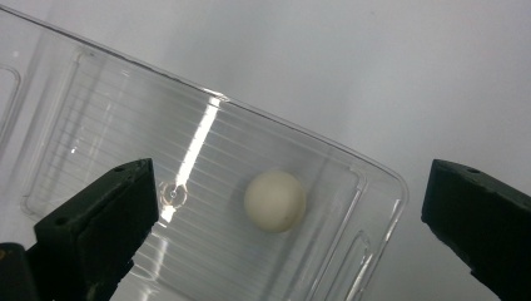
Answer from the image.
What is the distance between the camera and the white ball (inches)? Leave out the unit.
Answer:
8.0
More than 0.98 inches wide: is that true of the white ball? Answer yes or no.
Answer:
yes
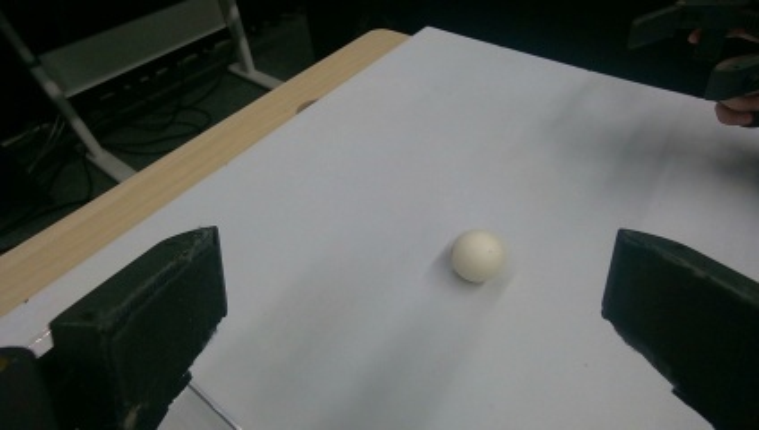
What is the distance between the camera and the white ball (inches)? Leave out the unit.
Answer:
11.3
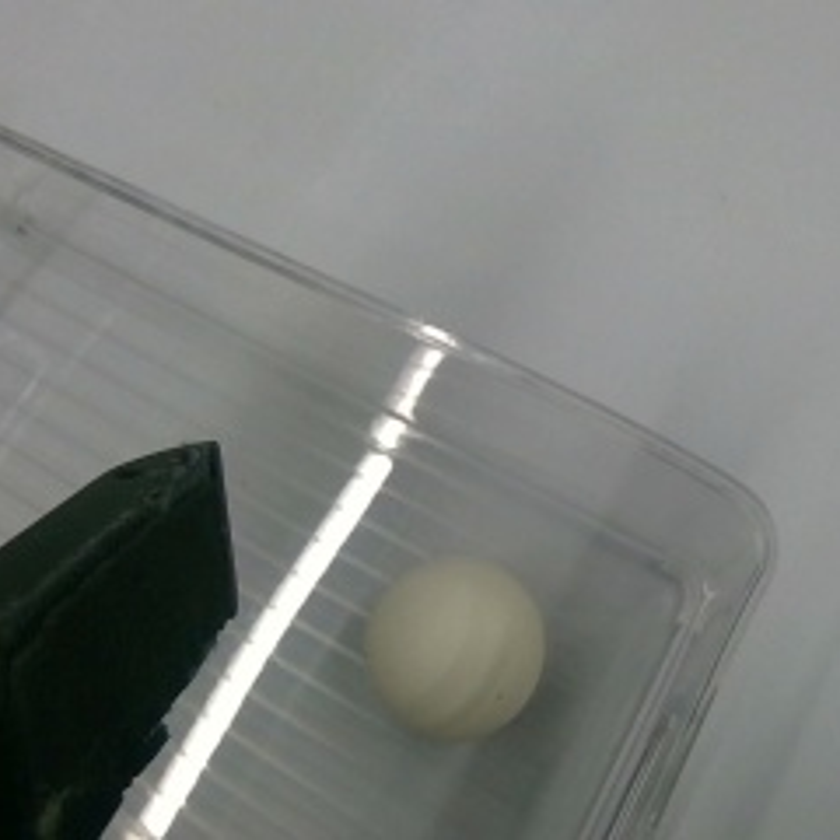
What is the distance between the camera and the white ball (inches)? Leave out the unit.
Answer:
7.4
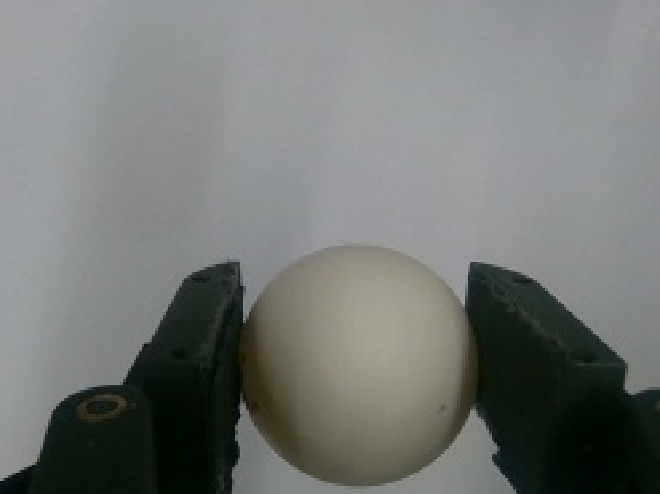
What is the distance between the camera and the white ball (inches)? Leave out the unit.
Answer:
3.0
